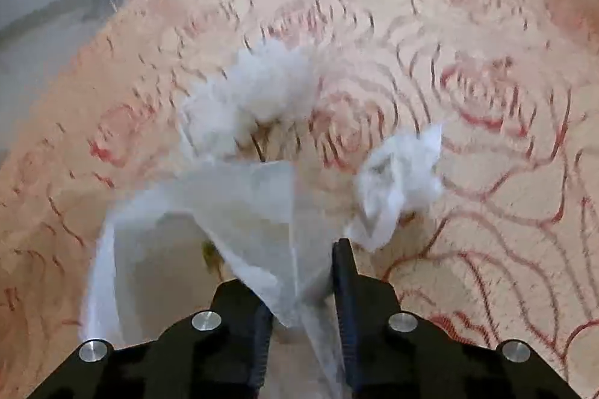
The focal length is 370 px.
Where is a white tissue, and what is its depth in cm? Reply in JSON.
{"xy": [397, 180], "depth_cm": 15.5}
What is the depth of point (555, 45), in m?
0.24
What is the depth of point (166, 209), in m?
0.11
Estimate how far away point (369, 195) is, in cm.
16.1
